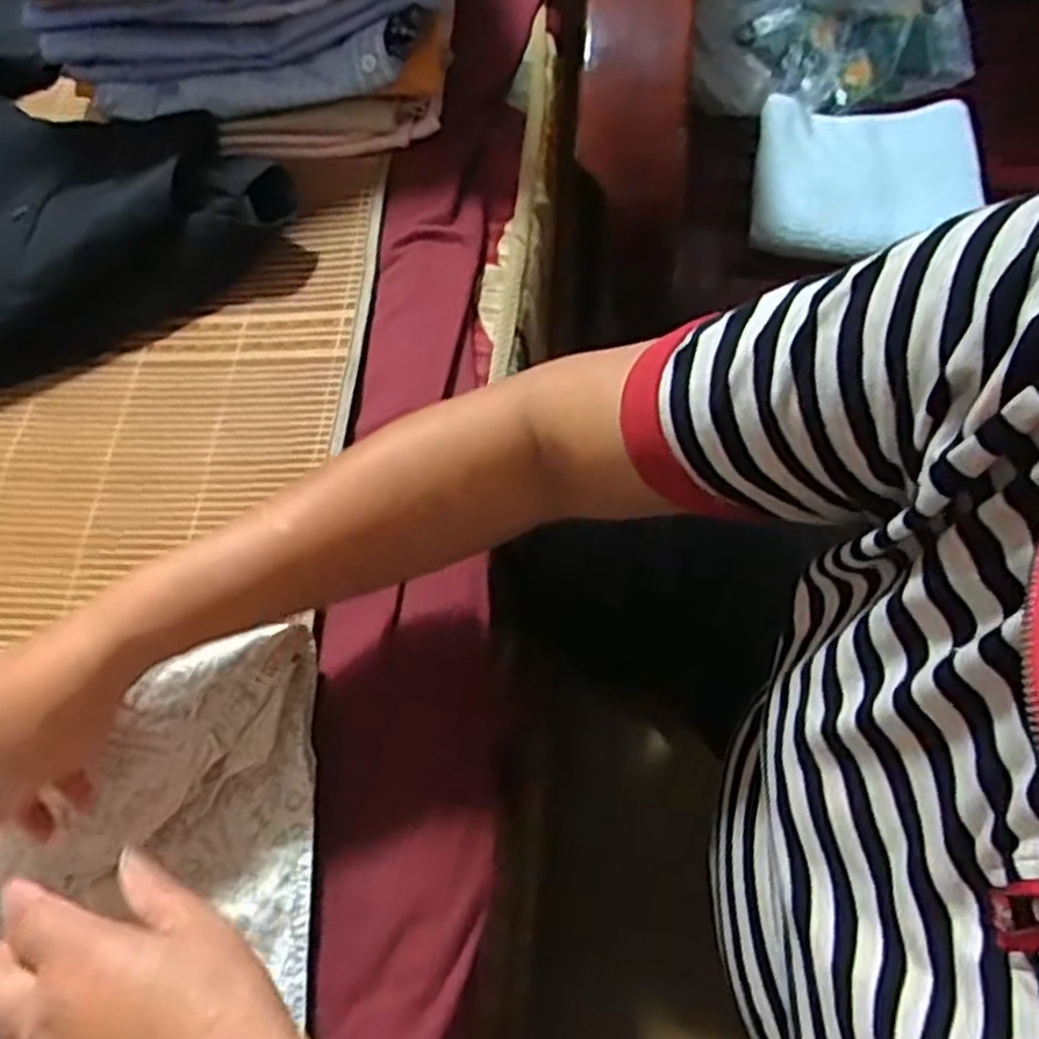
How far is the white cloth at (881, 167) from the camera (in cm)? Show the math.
Endpoints: (753, 178), (982, 178)
Real size: about 19.3 cm
Size in pixels = 982 - 753 = 229 px
Focal length: about 880 px
Distance from the camera = focal length * real size / size in pixels = 880 * 19.3 / 229 = 74.2 cm
